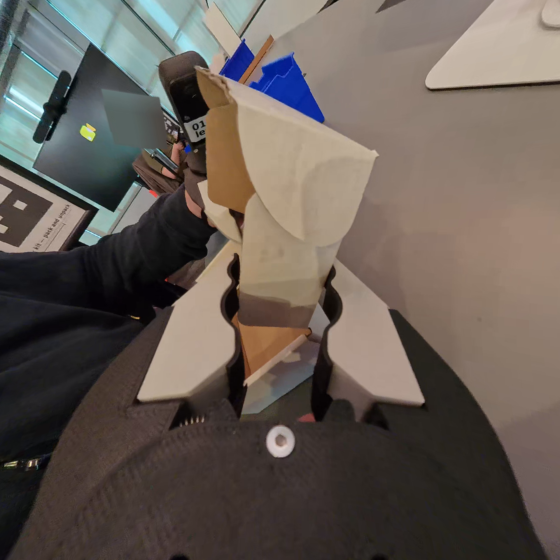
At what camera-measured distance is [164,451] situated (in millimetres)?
48

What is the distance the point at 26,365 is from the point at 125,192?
3888 millimetres

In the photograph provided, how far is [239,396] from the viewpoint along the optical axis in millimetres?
197

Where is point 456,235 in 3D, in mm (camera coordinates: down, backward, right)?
(-31, -167, 126)

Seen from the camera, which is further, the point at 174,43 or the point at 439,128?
the point at 174,43

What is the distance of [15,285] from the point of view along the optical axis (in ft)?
1.135

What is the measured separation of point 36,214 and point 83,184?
133.29 inches

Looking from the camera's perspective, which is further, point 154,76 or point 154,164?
point 154,76

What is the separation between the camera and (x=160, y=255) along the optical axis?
0.411 m

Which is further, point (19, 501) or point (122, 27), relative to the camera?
point (122, 27)

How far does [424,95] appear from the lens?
10.17 inches

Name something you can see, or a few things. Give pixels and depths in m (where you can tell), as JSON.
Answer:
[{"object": "flat white mat", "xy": [500, 54], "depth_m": 0.207}, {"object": "grey bench", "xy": [454, 212], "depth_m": 0.176}, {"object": "brown cardboard strip", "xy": [257, 57]}, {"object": "pale grey table", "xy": [454, 242], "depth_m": 0.166}]

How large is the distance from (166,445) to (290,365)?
13.5 cm

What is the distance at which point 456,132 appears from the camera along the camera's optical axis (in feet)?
0.679

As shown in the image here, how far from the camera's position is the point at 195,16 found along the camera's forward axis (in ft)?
11.702

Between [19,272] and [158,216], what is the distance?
22.1cm

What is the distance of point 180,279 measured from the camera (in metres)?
2.815

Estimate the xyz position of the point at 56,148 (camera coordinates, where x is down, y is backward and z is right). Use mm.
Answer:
(-1630, -2909, -2768)
